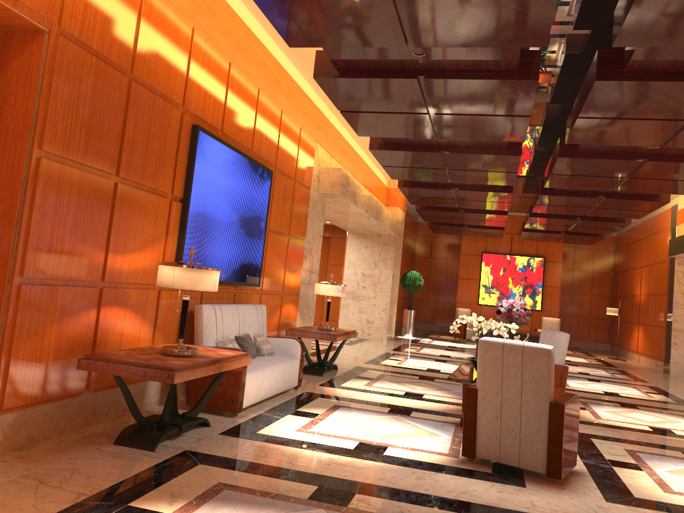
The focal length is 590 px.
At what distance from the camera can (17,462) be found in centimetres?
351

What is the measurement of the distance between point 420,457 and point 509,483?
0.71 meters

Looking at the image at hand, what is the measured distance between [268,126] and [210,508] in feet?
16.4

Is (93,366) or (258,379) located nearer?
(93,366)

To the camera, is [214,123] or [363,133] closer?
[214,123]

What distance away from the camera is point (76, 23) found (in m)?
3.91

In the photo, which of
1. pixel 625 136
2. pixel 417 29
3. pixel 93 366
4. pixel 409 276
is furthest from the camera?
pixel 409 276

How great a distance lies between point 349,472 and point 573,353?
15485 millimetres

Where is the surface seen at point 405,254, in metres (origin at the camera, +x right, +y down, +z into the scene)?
(2.14, 0.72, 19.87)

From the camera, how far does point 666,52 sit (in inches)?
189

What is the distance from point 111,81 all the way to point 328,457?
124 inches

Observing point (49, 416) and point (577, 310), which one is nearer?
point (49, 416)

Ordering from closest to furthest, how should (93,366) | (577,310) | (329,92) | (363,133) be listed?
(93,366) → (329,92) → (363,133) → (577,310)

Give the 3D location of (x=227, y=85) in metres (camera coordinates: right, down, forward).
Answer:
(-1.19, -1.53, 6.15)

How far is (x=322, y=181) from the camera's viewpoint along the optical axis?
969 centimetres

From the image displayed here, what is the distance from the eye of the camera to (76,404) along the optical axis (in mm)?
4276

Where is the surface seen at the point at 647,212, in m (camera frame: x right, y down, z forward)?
(5.93, -0.40, 11.48)

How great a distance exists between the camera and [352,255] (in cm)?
1574

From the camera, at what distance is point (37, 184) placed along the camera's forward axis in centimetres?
369

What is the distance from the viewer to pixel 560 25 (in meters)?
6.18

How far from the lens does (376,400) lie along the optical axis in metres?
6.70

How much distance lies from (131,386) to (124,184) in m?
1.69

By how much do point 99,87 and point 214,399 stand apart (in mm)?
2764
